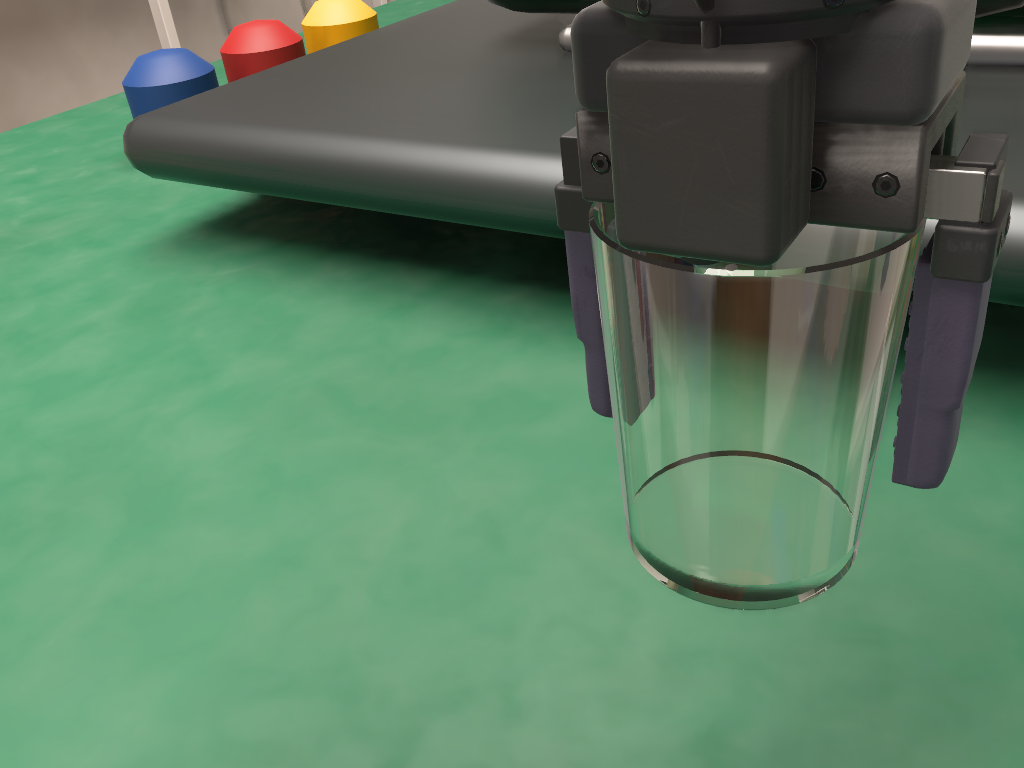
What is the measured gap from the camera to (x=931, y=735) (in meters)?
0.297

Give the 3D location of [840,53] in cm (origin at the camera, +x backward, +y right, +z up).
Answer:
(-15.9, 5.6, 5.7)

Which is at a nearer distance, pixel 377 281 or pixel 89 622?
pixel 89 622

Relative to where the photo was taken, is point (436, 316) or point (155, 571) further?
point (436, 316)

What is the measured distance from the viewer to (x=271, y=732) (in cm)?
32.4

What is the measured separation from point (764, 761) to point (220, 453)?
305mm

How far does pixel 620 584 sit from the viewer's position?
0.368 m

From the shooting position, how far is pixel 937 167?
16.9 centimetres

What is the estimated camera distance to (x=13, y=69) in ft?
11.789

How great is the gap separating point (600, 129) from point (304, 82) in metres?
0.594

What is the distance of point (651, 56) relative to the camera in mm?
159

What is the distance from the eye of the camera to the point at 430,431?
1.555ft

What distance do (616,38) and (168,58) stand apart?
837 millimetres

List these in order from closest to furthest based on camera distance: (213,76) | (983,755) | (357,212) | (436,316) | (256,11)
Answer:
(983,755)
(436,316)
(357,212)
(213,76)
(256,11)

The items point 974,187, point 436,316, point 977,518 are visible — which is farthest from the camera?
point 436,316

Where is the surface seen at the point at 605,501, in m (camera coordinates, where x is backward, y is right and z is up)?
(-0.413, 0.042, -0.052)

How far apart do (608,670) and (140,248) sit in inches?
22.07

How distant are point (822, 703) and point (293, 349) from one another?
370mm

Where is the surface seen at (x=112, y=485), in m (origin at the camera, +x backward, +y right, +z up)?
(-0.462, -0.199, -0.051)

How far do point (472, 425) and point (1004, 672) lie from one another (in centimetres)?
25.8

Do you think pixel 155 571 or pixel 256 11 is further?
pixel 256 11

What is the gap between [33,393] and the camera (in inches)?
21.67

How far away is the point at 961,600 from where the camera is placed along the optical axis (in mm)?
344
